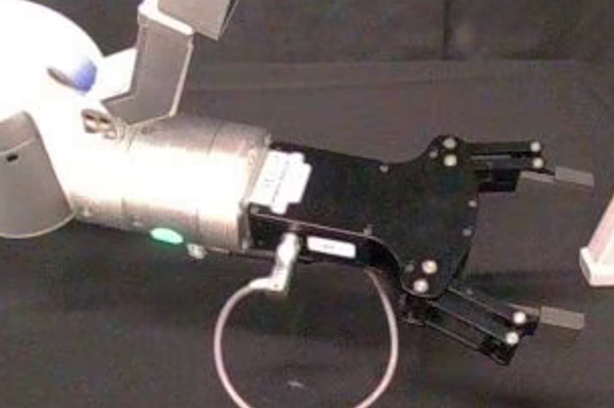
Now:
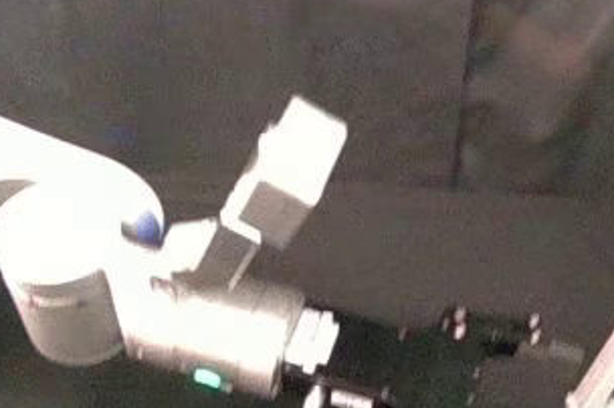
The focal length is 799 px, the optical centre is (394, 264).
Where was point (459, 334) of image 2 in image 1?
[450, 162]
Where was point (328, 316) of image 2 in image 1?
[297, 156]
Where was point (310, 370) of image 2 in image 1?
[279, 210]
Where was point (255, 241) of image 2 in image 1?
[185, 36]
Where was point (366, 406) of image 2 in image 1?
[348, 250]
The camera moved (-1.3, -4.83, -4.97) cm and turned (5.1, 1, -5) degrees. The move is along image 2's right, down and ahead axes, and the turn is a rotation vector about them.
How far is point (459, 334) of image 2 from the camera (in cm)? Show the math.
In image 1: (450, 162)
Lens distortion: small
With the camera's turn undone = (450, 162) rotated by (-5.1, -1, 5) degrees = (441, 238)
Shift in y = 238 - 334 = -96 px
Pixels from centre = 238 - 264 = -26 px
Depth = (focal length * move down - pixels from centre * move ahead) / shift = (799 * (-4.83) - (-26) * (-4.97)) / (-96) = (-3859.17 - 129.22) / (-96) = -3988.39 / (-96) = 41.5 cm
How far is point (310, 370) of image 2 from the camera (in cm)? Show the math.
In image 1: (279, 210)
Lens distortion: small
With the camera's turn undone = (279, 210) rotated by (-5.1, -1, 5) degrees = (267, 271)
Shift in y = 271 - 370 = -99 px
Pixels from centre = 271 - 264 = 7 px
Depth = (focal length * move down - pixels from centre * move ahead) / shift = (799 * (-4.83) - 7 * (-4.97)) / (-99) = (-3859.17 - (-34.79)) / (-99) = -3824.38 / (-99) = 38.6 cm
